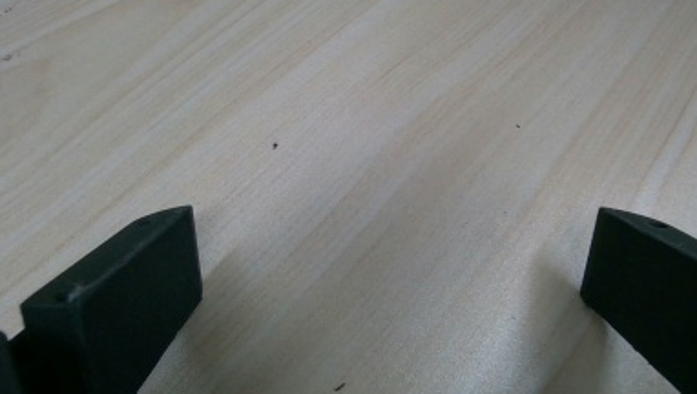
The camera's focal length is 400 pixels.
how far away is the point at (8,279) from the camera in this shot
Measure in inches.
3.9in
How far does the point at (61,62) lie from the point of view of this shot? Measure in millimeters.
130mm
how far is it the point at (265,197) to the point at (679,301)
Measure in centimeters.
9.0cm
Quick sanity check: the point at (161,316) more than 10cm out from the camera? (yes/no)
No
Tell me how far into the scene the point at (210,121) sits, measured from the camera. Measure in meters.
0.119m
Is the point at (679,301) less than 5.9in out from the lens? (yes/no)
Yes
